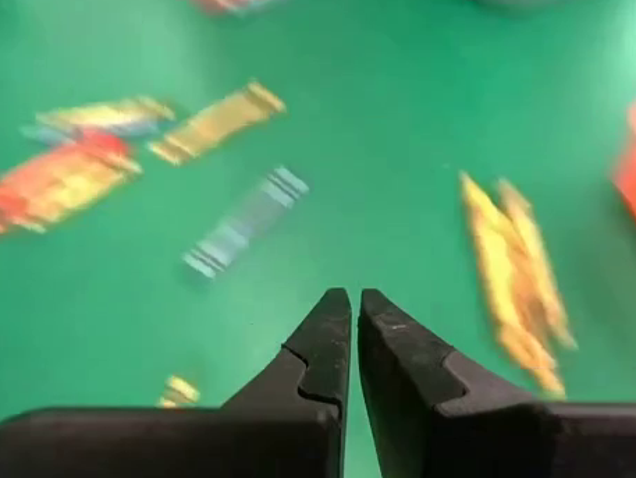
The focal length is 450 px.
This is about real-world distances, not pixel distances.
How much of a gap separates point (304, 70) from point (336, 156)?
0.07m

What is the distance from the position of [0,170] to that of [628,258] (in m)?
0.38

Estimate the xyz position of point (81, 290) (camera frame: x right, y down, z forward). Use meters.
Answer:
(-0.142, 0.031, 0.269)

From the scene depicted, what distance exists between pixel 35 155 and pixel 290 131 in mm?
174

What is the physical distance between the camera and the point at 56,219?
284 millimetres

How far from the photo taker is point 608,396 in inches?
8.38

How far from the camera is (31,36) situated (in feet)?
1.09

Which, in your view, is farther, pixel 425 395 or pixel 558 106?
pixel 558 106

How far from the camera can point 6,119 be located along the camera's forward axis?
314 millimetres

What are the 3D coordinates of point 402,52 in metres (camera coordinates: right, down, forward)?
(0.053, -0.116, 0.281)

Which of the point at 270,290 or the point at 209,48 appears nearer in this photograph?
the point at 270,290

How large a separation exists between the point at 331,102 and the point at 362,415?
0.18 metres

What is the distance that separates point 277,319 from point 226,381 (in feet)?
0.14

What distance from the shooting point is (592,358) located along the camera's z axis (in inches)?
8.59

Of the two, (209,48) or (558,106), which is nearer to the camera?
(558,106)

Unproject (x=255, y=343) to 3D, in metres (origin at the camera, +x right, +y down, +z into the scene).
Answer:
(-0.034, 0.056, 0.245)

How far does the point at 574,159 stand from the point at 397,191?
9.7 centimetres

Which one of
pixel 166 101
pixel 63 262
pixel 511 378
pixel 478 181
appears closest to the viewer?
pixel 511 378

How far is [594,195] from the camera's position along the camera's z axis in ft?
0.79

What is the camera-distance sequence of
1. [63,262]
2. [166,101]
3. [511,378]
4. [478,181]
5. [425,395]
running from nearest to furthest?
[425,395]
[511,378]
[478,181]
[63,262]
[166,101]

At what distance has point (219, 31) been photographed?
307 mm

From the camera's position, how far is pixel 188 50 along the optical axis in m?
0.31

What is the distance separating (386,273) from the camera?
0.804 ft
